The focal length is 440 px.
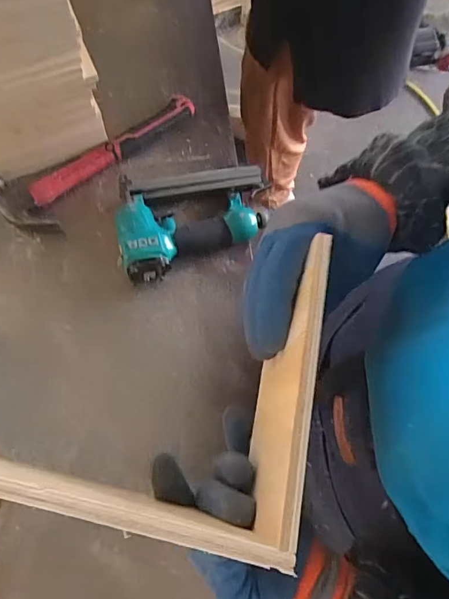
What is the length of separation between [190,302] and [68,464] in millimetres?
257

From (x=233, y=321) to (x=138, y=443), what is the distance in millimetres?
203

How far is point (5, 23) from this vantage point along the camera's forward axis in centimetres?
45.1

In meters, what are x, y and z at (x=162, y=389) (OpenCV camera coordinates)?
(-0.082, 0.119, 0.572)

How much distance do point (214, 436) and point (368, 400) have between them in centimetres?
24.0

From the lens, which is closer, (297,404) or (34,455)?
(297,404)

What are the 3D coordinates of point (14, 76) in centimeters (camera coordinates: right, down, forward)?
(-24.4, -25.8, 50.5)

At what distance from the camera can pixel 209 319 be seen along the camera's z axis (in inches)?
23.92

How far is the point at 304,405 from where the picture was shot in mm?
245

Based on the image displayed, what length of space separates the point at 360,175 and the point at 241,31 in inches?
70.00

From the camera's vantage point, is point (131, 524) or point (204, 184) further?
point (204, 184)

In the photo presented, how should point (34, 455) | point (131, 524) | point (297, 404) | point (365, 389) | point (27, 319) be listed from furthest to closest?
point (27, 319), point (34, 455), point (365, 389), point (297, 404), point (131, 524)

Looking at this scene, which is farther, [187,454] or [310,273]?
[187,454]

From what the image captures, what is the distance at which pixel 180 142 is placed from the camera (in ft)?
2.28

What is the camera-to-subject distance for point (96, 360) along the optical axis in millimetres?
574

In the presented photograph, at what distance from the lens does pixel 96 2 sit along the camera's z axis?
0.75 meters

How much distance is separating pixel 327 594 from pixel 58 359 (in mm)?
405

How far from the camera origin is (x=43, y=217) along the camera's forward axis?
0.61 m

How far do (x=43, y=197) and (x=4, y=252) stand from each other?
9.8 centimetres

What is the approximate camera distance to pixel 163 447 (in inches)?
21.42

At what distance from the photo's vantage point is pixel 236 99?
5.248 feet

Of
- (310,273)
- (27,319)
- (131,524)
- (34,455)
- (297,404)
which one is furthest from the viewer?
(27,319)

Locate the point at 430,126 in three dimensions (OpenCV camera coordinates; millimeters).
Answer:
(160, -133, 349)
